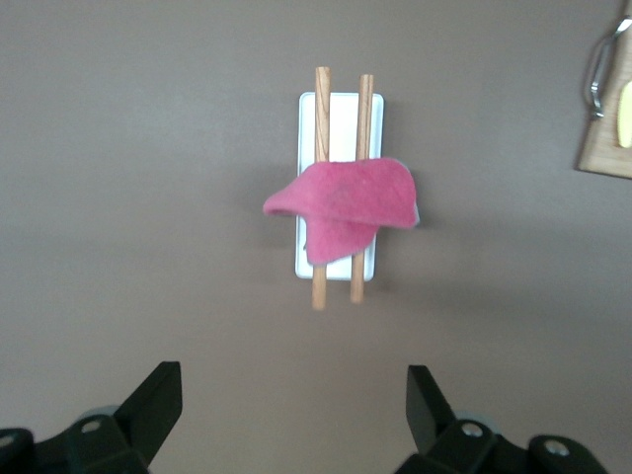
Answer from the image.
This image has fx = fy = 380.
(1) Give me the depth of the point at (551, 388).
Solution: 543 mm.
(2) Give me the depth of the point at (92, 150).
Solution: 519 mm.
(3) Give me the depth of the point at (605, 363).
Solution: 533 mm.
(4) Give me the depth of the point at (185, 261).
Solution: 540 mm.
(5) Give me the depth of the point at (308, 200).
Solution: 375 mm.
